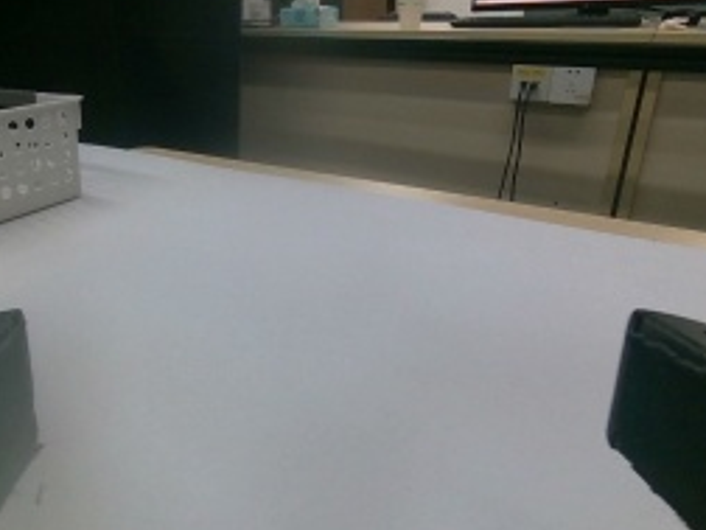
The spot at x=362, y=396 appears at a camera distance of 255mm.
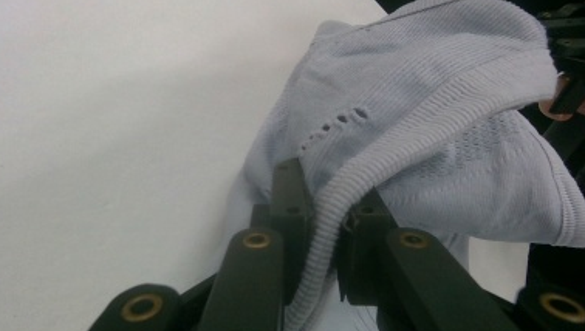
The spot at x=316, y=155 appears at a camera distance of 102mm.
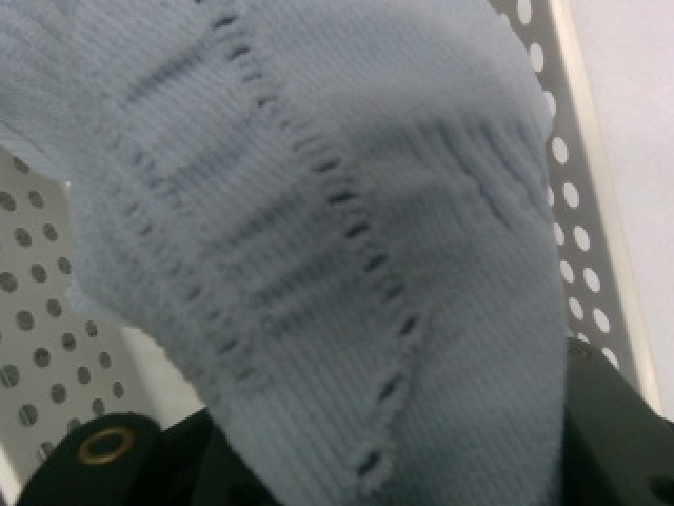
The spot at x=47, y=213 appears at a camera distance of 200mm.
